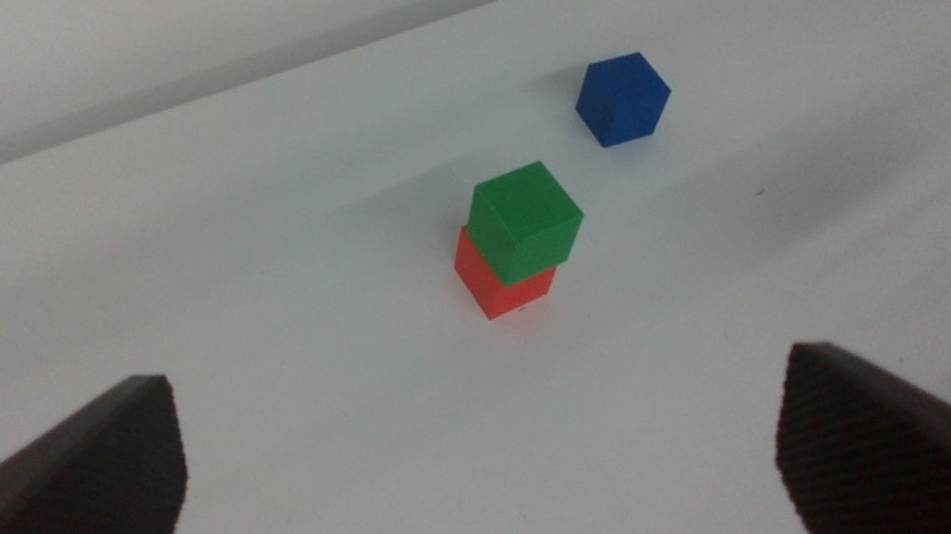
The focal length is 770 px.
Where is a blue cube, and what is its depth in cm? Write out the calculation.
Position in the image: (624, 90)
Edge pixels: (577, 111), (667, 86)
Apparent size = sqrt((667 - 577)^2 + (111 - 86)^2) = 93 px
True size: about 7.6 cm
Distance = focal length * true size / apparent size = 770 * 7.6 / 93 = 62.9 cm
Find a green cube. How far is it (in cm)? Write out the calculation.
Position in the image: (522, 214)
Edge pixels: (474, 243), (572, 201)
Apparent size = sqrt((572 - 474)^2 + (243 - 201)^2) = 107 px
True size: about 6.9 cm
Distance = focal length * true size / apparent size = 770 * 6.9 / 107 = 49.7 cm
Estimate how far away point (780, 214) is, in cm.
60.0
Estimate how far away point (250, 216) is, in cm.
56.0
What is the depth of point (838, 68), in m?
0.70
